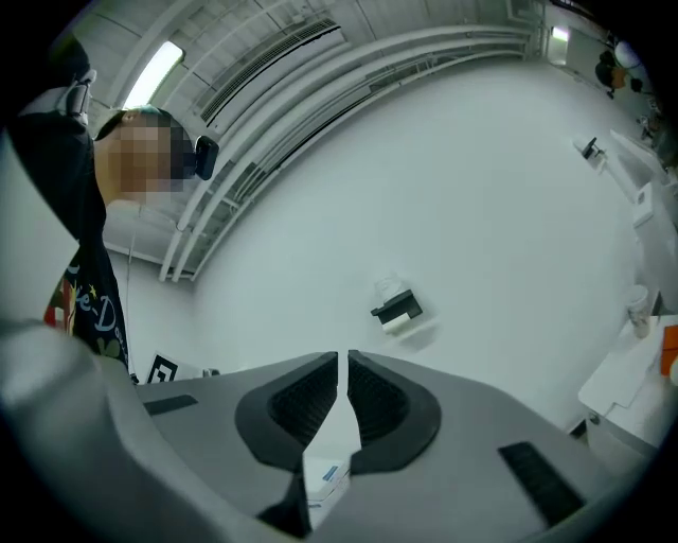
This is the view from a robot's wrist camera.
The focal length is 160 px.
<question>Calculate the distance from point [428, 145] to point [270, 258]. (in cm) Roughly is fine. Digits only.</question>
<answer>126</answer>
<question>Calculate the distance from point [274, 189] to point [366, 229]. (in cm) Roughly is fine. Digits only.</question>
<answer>107</answer>
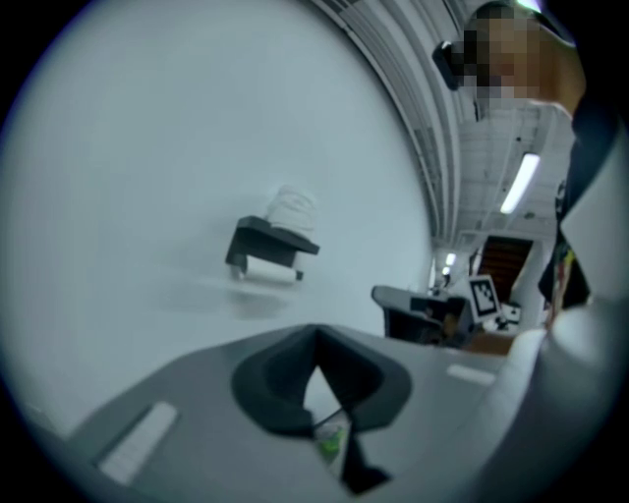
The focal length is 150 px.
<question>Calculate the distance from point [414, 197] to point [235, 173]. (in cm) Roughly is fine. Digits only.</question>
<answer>170</answer>
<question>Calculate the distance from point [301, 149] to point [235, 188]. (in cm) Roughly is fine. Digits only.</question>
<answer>23</answer>
